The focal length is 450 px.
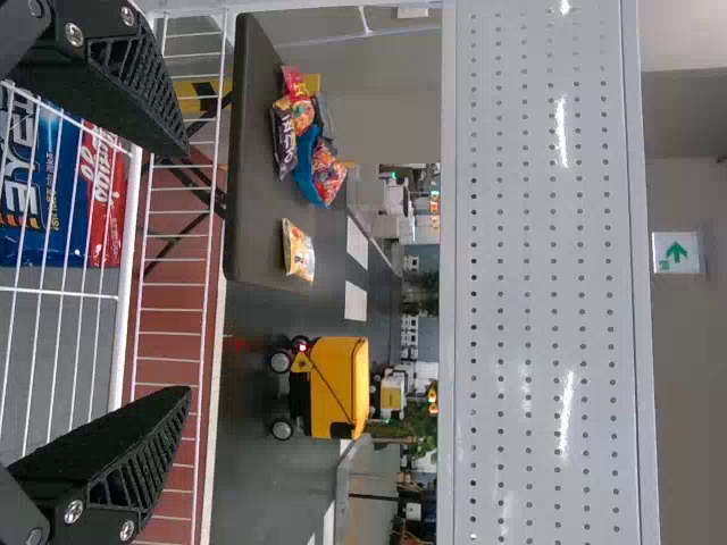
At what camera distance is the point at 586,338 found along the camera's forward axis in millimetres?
410

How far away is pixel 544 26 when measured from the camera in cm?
45.1

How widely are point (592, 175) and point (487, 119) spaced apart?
4.50 inches

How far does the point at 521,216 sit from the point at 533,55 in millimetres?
168

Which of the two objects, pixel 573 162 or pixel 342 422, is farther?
pixel 342 422

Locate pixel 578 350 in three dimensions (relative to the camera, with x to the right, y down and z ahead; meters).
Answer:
(0.193, 0.074, 0.410)

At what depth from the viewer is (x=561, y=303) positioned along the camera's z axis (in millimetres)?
418

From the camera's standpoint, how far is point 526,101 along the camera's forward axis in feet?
1.456

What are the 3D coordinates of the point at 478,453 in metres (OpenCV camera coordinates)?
(0.102, 0.170, 0.412)

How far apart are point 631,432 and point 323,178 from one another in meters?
1.405

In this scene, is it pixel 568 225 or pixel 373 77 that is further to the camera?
pixel 373 77

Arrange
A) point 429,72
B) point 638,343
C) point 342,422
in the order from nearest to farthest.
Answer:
point 638,343
point 429,72
point 342,422

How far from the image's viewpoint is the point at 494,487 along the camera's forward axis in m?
0.406

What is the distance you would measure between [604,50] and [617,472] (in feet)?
1.319

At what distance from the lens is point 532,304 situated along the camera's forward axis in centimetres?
42.1

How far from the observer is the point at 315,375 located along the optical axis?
10.892 ft

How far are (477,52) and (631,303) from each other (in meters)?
0.290

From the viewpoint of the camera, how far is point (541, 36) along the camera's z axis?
450 mm

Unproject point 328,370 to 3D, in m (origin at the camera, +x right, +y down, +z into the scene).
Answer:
(-0.293, 0.746, 3.308)

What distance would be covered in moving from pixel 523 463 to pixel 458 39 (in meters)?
0.425

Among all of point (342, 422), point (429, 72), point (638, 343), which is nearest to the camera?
point (638, 343)

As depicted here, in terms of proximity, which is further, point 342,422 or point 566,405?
point 342,422

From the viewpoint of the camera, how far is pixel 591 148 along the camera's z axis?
16.93 inches
